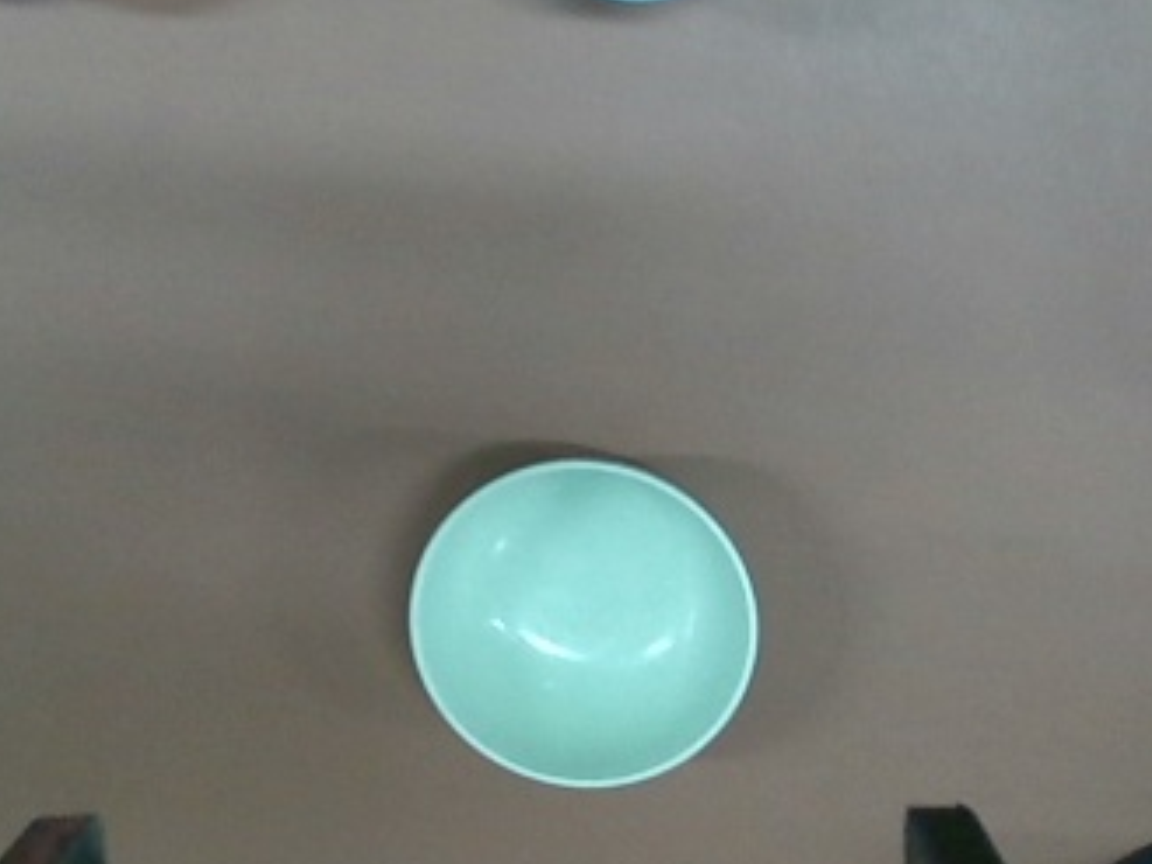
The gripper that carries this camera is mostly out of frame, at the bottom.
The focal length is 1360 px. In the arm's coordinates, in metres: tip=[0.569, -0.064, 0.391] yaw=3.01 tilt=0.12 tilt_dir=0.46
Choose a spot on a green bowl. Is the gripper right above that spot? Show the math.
Green bowl: at (579, 592)
Where the gripper would land: (657, 306)
Gap right in the picture: about -0.033 m
Gap up in the picture: about -0.121 m
Picture right, in the arm's axes = (cos(yaw), sin(yaw)) = (cos(3.01), sin(3.01)) = (-0.991, 0.131)
Picture up, in the arm's axes = (-sin(yaw), cos(yaw)) = (-0.131, -0.991)
Move = gap right * picture right + gap up * picture up = -0.033 * (-0.991, 0.131) + (-0.121) * (-0.131, -0.991) = (0.049, 0.116) m
New position = tip + move = (0.569, -0.064) + (0.049, 0.116) = (0.618, 0.052) m
Distance to move = sqrt(0.049^2 + 0.116^2) = 0.126 m
Lined up (within 0.02 m)? 0.126 >= 0.02, so no
